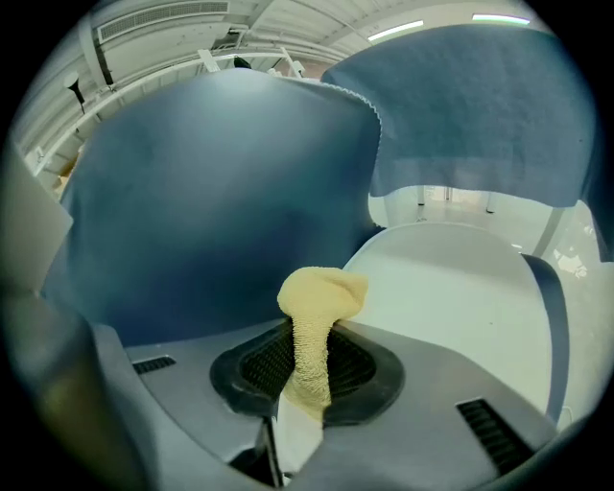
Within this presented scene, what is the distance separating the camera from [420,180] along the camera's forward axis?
0.914ft

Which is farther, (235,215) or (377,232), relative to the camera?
(377,232)

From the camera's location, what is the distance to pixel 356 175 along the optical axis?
225mm

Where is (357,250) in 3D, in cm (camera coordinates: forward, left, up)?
(26.1, -8.9, -0.7)

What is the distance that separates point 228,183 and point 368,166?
228 mm

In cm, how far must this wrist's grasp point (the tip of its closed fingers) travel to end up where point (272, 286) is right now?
7.7

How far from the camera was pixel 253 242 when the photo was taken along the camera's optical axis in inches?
6.12

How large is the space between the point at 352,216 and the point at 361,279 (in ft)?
0.504

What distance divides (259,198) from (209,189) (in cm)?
5.4

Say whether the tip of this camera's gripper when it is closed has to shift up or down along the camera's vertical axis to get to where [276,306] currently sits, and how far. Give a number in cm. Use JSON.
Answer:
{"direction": "down", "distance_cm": 2.4}

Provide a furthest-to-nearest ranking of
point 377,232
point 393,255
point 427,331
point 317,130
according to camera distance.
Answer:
point 377,232 → point 393,255 → point 317,130 → point 427,331

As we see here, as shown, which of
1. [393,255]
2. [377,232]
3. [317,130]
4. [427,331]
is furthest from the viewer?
[377,232]

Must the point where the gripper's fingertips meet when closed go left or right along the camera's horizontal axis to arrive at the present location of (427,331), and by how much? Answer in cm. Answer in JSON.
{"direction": "right", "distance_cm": 13.3}

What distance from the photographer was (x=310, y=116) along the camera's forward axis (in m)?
0.161

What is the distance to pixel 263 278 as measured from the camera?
16.6cm

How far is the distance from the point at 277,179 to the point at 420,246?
231 millimetres

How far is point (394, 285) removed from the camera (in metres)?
0.175

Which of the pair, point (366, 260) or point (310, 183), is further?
point (366, 260)

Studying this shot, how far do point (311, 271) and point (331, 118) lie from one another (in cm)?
22.1

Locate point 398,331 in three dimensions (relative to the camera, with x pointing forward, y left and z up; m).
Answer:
(0.133, -0.098, -0.093)

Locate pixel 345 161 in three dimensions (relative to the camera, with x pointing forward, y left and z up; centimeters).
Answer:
(20.6, -5.7, 13.5)

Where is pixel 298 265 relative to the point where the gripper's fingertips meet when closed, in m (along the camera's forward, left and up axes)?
(0.085, 0.007, 0.029)

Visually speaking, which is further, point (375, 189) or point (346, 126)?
point (375, 189)

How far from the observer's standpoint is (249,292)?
158 millimetres

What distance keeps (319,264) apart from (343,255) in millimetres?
53

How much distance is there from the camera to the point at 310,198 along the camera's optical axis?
19.2 cm

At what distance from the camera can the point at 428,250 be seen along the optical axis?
0.609 feet
